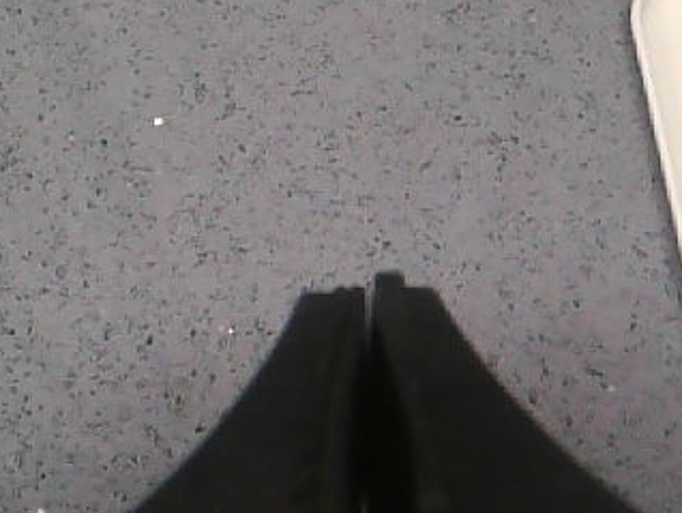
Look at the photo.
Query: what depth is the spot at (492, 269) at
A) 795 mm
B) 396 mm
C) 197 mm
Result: B
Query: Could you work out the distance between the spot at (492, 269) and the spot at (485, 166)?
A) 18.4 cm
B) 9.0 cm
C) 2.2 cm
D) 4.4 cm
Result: D
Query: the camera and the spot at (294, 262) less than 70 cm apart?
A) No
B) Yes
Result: B
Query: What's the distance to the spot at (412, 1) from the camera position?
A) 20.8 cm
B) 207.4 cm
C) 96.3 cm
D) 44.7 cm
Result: D
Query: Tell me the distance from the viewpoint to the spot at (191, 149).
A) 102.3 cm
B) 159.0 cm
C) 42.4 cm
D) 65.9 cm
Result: C
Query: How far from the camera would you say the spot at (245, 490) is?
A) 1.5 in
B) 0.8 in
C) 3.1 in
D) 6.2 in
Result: C
